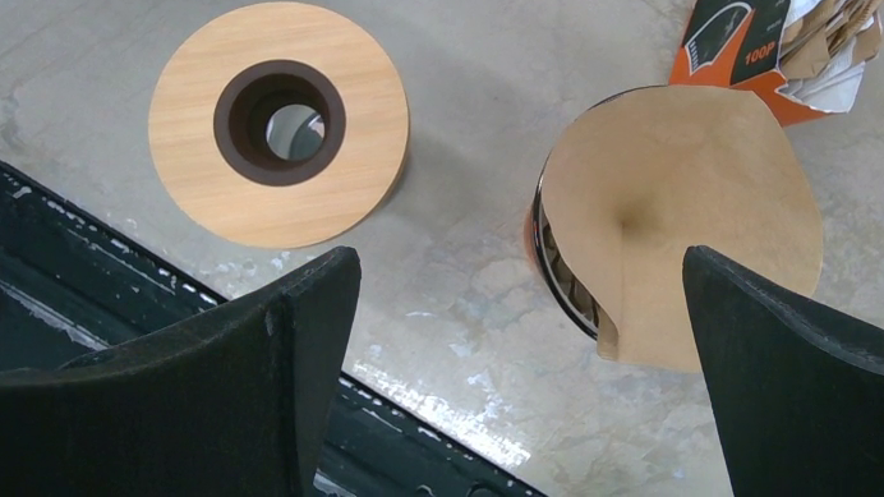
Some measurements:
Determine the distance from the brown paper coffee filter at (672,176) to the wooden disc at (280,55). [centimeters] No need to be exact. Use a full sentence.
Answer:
From the brown paper coffee filter at (672,176) to the wooden disc at (280,55) it is 19 cm.
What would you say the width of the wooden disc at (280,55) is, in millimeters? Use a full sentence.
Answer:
The span of the wooden disc at (280,55) from edge to edge is 119 mm.
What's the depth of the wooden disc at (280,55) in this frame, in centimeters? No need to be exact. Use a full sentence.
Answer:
Relative to the camera, the wooden disc at (280,55) sits at a depth of 26 cm.
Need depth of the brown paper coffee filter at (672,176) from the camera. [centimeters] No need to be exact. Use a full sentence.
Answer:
The brown paper coffee filter at (672,176) has a depth from the camera of 25 cm.
